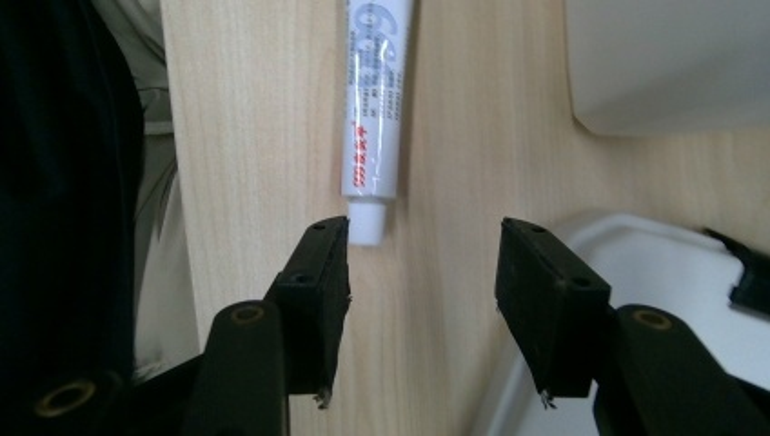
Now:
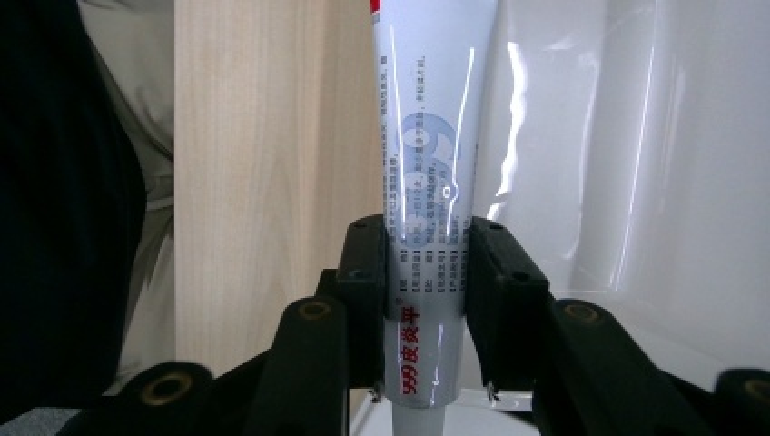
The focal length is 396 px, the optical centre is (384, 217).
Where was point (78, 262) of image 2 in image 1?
[46, 191]
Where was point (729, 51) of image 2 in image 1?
out of view
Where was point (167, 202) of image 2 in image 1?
[174, 124]
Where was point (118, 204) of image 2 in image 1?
[102, 114]
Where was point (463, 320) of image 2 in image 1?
on the gripper
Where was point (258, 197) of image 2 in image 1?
[297, 21]
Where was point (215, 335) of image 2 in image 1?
[253, 264]
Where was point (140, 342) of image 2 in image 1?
[157, 320]
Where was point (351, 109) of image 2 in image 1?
out of view
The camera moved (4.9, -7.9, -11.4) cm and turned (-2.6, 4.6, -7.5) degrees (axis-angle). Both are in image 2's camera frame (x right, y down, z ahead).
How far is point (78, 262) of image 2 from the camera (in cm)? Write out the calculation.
Match in image 1: (46, 191)
Lens distortion: small
Without the rotation = (46, 191) rotated by (2.6, -4.6, 7.5) degrees = (-7, 120)
Parallax in y = 120 − 262 = -142 px
Pixels from centre = 120 − 217 = -97 px
Depth = (focal length × move down − pixels from centre × move ahead) ÷ parallax = (396 × (-7.9) − (-97) × (-11.4)) ÷ (-142) = (-3128.4 − 1105.8) ÷ (-142) = -4234.2 ÷ (-142) = 29.8 cm
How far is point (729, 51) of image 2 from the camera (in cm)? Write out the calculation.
Match in image 1: out of view, so can't triangulate
Estimated depth ≈ 27.3 cm
